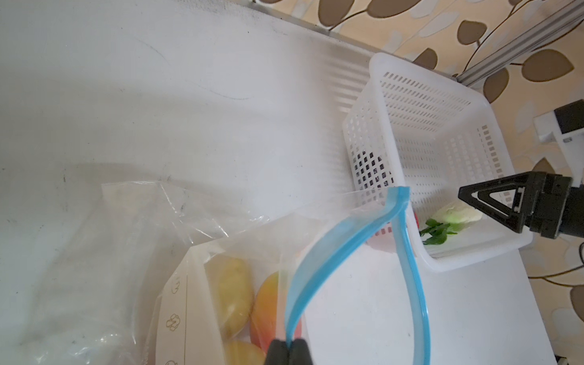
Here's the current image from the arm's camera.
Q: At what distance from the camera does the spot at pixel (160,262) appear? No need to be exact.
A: 24 cm
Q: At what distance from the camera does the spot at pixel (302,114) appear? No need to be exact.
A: 40 cm
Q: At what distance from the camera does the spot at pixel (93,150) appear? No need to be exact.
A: 24 cm
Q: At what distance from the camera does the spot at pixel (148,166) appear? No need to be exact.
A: 26 cm
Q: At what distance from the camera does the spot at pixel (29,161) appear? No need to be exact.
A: 22 cm
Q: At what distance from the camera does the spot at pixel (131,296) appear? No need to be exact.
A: 22 cm
